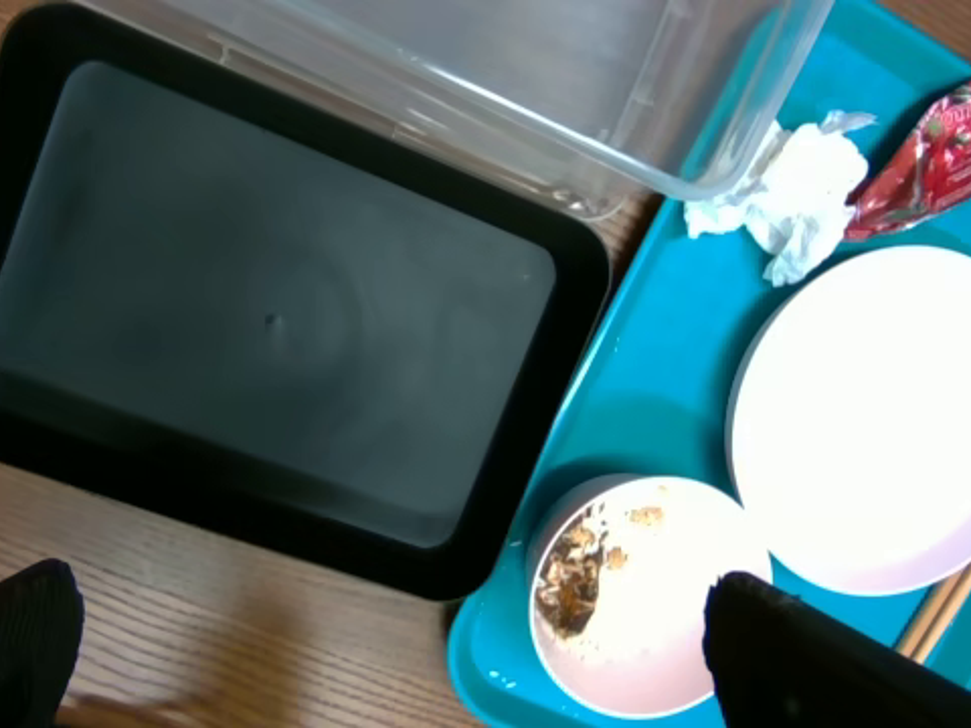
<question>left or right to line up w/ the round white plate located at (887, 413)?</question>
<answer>right</answer>
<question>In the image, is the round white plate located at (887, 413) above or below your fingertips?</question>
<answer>above</answer>
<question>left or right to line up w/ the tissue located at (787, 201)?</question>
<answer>right</answer>
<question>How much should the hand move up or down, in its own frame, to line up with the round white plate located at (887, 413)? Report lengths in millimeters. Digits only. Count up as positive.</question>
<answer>-108</answer>
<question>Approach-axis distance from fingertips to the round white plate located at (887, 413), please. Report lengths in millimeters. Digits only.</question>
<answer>239</answer>
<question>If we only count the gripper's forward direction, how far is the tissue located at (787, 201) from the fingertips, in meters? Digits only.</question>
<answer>0.245</answer>
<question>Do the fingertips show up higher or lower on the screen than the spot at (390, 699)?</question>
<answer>higher</answer>
